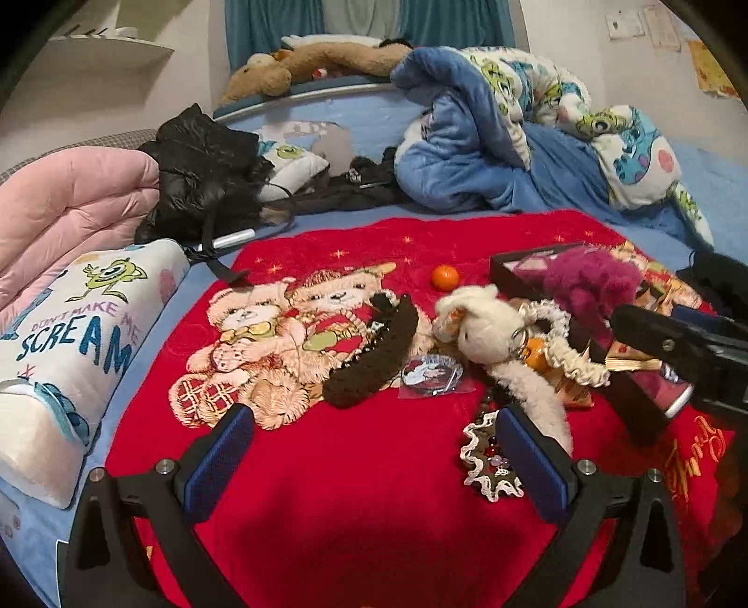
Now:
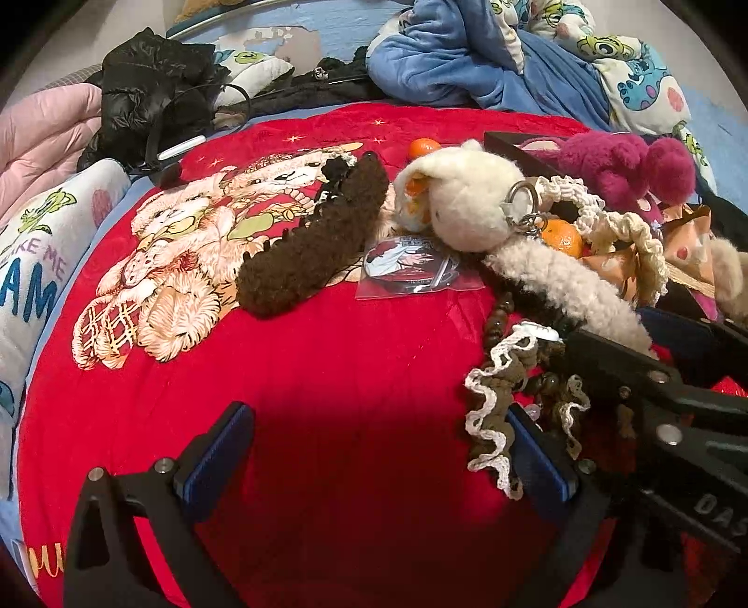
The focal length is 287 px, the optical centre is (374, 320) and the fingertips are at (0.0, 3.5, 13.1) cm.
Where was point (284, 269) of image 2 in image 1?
[356, 381]
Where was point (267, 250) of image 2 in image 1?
[344, 367]
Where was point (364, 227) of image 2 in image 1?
[403, 352]
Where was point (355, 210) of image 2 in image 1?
[398, 342]
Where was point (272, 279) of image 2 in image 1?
[349, 386]
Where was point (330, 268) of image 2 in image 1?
[383, 380]
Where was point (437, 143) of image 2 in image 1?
[455, 268]
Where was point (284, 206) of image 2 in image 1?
[343, 325]
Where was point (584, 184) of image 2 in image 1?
[556, 303]
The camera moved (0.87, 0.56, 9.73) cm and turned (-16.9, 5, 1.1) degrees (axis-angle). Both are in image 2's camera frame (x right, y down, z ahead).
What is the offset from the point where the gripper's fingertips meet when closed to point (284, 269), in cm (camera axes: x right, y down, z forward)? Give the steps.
Same point in image 1: (356, 381)
Lens distortion: too large to triangulate
Depth ≈ 13.0 cm
Right of the camera ≈ -4.3 cm
Down from the camera ≈ -2.4 cm
Offset = (right, down, depth) - fingertips = (-4.3, -2.4, 13.0) - (0.0, 3.5, 13.1) = (-4.3, -5.9, -0.1) cm
Would closing now pinch that exact spot? no
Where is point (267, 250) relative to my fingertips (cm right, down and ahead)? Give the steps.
Same point in image 1: (344, 367)
Lens distortion: too large to triangulate
Depth ≈ 13.1 cm
Right of the camera ≈ -5.3 cm
Down from the camera ≈ -3.5 cm
Offset = (right, down, depth) - fingertips = (-5.3, -3.5, 13.1) - (0.0, 3.5, 13.1) = (-5.3, -7.0, 0.0) cm
Would closing now pinch that exact spot? no
